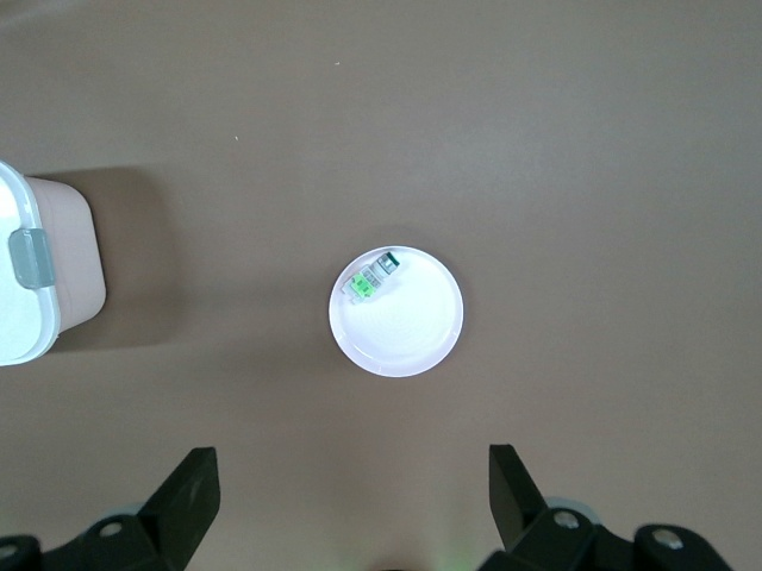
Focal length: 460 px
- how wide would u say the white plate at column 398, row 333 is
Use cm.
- Approx. 18.4cm.
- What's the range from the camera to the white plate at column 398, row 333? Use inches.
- Approx. 25.8in.
